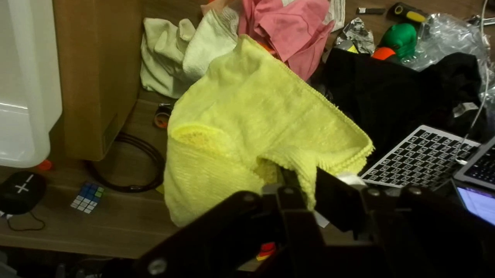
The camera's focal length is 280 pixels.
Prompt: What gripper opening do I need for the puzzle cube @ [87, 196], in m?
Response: 0.058 m

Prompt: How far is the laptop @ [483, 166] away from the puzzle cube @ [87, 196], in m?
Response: 1.043 m

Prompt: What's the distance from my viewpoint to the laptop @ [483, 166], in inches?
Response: 27.7 in

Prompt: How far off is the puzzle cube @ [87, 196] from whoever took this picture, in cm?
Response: 79.7 cm

